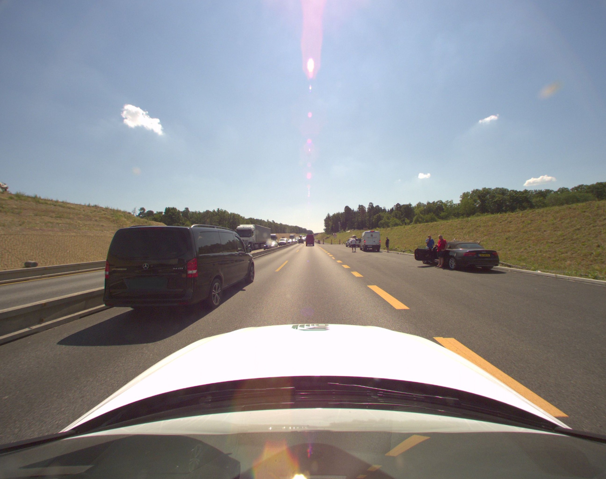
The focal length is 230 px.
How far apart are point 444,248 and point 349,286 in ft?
24.2

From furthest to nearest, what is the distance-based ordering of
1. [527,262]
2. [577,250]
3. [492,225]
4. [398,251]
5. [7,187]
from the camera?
[7,187] → [398,251] → [492,225] → [527,262] → [577,250]

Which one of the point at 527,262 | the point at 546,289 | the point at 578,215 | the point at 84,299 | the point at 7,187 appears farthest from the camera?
the point at 7,187

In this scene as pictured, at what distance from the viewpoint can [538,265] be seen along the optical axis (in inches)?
408

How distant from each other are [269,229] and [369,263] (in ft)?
115

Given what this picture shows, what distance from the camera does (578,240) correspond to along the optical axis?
10.6 m

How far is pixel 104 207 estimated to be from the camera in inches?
2448

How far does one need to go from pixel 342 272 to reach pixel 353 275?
0.94 m

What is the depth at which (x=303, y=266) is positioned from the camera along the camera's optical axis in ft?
44.2

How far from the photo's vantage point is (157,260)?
11.3 feet

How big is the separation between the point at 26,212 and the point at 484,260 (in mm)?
66468

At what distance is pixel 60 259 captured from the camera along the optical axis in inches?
1223

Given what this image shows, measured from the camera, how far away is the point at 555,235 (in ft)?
38.9

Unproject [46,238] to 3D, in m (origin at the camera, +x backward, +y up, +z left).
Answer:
(-33.61, 0.00, 38.66)

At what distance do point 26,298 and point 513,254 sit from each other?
2043cm

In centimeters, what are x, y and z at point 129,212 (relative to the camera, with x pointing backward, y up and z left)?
(-6936, 766, 5449)

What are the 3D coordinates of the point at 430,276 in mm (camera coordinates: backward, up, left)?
(-9200, -1539, -4992)

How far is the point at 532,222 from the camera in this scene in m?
14.4

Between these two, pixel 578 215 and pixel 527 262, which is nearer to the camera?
pixel 527 262

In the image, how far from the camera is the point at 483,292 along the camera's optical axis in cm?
638

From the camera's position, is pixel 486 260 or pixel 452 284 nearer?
pixel 452 284

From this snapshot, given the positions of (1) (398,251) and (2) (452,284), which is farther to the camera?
(1) (398,251)

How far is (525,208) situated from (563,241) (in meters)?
6.62
